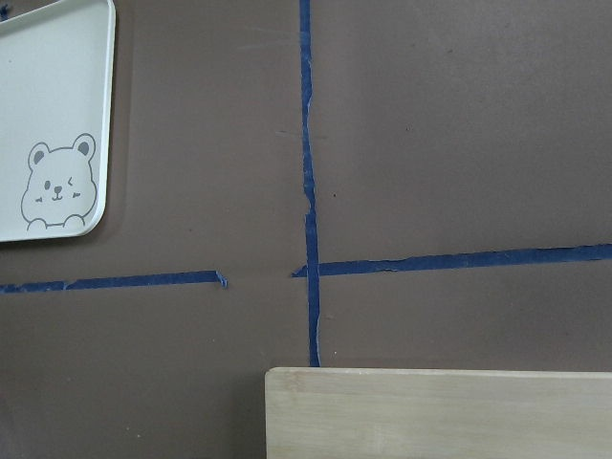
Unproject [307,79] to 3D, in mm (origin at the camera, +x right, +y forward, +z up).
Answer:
(0, 377, 126)

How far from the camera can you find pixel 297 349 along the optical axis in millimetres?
348

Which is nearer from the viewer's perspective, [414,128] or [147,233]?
[414,128]

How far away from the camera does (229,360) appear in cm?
37.0

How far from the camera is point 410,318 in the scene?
0.318m

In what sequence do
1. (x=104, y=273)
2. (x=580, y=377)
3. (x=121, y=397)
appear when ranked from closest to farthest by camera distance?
1. (x=580, y=377)
2. (x=121, y=397)
3. (x=104, y=273)

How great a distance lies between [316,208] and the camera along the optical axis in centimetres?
35.8

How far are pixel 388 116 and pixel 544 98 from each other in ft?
0.354

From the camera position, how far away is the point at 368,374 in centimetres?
31.0

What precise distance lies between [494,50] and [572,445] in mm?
266

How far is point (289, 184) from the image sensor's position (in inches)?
14.58

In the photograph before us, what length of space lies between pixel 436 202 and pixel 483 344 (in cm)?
10.3

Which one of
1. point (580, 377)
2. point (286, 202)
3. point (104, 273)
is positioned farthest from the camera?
point (104, 273)

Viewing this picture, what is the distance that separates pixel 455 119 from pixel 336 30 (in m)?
0.130

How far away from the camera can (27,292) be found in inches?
18.64

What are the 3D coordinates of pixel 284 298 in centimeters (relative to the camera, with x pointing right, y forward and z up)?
(-1.8, 35.8, -5.7)

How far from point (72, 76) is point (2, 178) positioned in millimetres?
146

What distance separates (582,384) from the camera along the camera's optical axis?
26.3 cm

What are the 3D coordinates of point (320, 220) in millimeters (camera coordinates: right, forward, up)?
(11, 355, 6)

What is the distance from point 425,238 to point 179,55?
0.300m

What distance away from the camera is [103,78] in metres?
0.470

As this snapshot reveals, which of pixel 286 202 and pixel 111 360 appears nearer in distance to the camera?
pixel 286 202

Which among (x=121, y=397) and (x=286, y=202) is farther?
(x=121, y=397)
